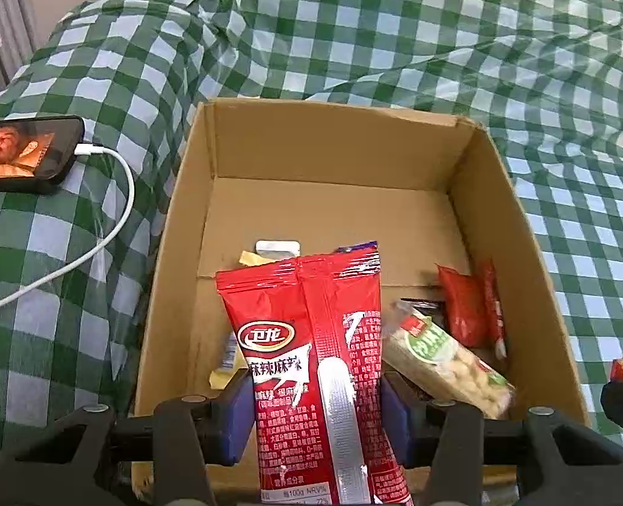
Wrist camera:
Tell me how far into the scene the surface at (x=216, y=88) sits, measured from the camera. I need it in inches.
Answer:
22.6 in.
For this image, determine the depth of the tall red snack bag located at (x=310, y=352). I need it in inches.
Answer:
5.8 in.
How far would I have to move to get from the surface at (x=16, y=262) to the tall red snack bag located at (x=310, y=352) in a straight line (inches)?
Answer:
8.7 in.
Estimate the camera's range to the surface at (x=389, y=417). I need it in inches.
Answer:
4.7 in.
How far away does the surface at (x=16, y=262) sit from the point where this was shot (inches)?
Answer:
9.8 in.
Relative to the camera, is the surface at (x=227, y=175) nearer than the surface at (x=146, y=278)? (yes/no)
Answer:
No.
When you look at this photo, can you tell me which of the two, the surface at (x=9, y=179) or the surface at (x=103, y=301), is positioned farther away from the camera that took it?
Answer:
The surface at (x=103, y=301).
